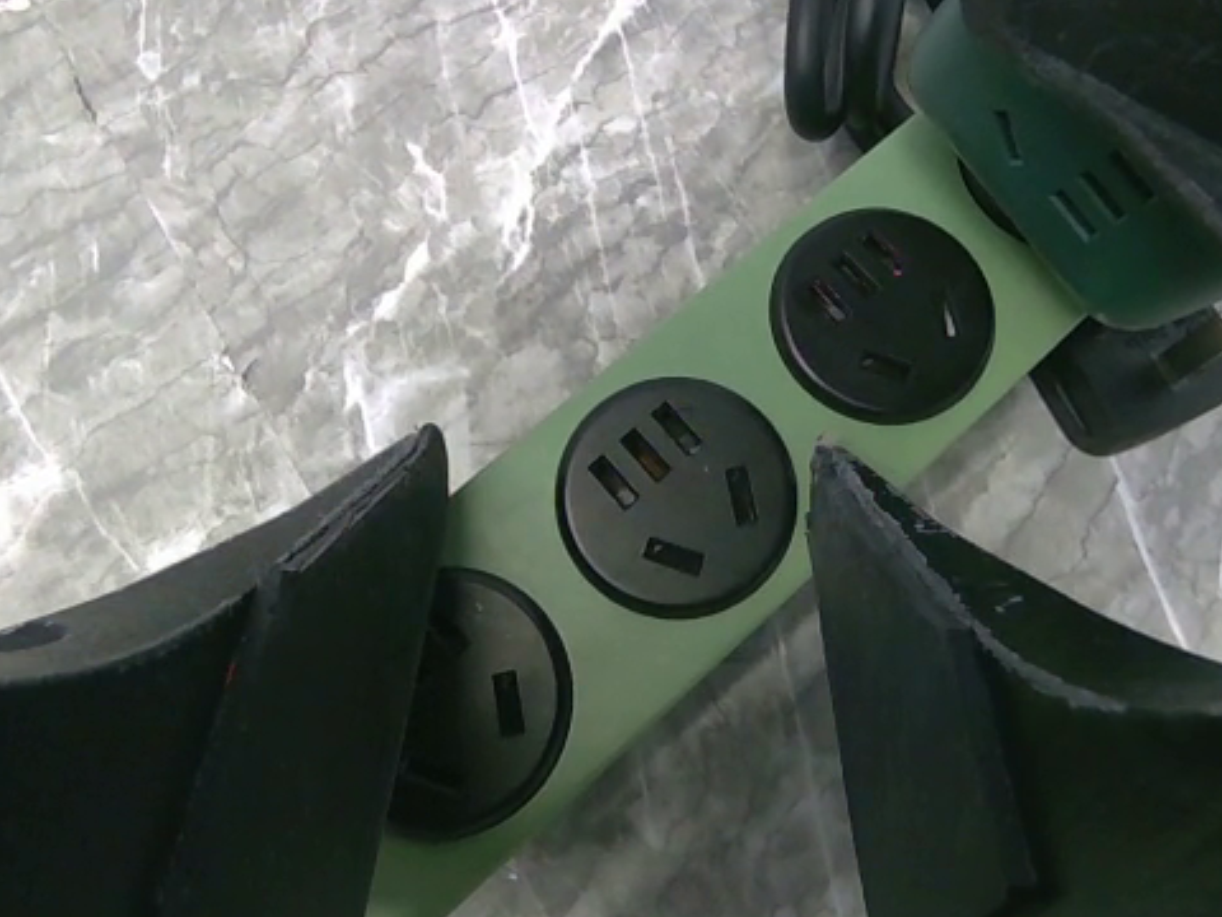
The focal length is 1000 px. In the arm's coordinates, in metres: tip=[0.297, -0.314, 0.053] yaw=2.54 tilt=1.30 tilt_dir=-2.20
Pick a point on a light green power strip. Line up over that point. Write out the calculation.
Light green power strip: at (711, 492)
Going straight down, the gripper lands at: (625, 467)
Error right in the image ≈ 0.012 m
Error up in the image ≈ -0.004 m
Image right, in the arm's axes = (cos(yaw), sin(yaw)) = (cos(2.54), sin(2.54)) = (-0.824, 0.566)
Image up, in the arm's axes = (-sin(yaw), cos(yaw)) = (-0.566, -0.824)
Move = error right · image right + error up · image up = 0.012 · (-0.824, 0.566) + (-0.004) · (-0.566, -0.824) = (-0.008, 0.010) m
Target = tip + move = (0.297, -0.314) + (-0.008, 0.010) = (0.289, -0.304) m
Length of the move = √((-0.008)² + 0.010²) = 0.013 m
Already lined up (within 0.02 m)? 0.013 < 0.02, so yes
